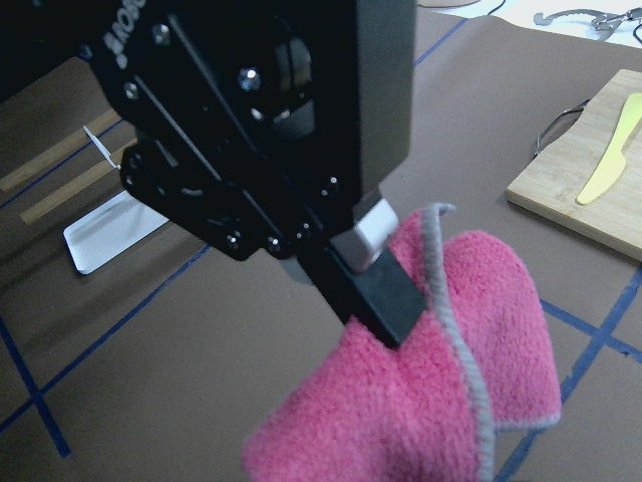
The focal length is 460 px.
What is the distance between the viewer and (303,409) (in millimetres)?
145

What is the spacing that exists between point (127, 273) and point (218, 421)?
0.25 metres

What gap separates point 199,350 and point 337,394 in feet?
1.23

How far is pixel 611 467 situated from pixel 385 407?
0.29 meters

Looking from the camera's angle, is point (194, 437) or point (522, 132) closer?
point (194, 437)

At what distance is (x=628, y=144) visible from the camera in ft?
1.59

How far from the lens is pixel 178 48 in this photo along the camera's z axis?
0.396 feet

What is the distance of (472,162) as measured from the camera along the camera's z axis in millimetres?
549

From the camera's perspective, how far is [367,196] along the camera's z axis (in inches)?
5.18

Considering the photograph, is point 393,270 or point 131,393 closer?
point 393,270

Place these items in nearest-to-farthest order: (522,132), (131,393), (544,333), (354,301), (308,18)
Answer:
(308,18) → (354,301) → (544,333) → (131,393) → (522,132)

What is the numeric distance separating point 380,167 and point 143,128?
0.08m

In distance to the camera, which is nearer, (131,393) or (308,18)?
(308,18)

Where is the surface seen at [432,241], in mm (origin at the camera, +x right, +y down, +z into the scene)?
(39, 1, 163)

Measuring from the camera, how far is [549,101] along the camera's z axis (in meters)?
0.58

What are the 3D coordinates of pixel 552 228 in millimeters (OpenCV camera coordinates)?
(230, -11, 465)

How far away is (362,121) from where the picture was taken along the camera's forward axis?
0.362ft

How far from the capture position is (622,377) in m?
0.36

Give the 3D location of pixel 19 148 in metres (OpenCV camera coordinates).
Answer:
(-0.578, -0.174, 0.883)

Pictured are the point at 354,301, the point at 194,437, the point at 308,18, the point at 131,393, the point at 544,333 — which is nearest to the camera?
the point at 308,18

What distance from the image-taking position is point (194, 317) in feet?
1.69

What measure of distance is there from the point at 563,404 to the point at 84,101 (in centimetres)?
96.3

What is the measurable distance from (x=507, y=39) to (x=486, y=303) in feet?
2.12
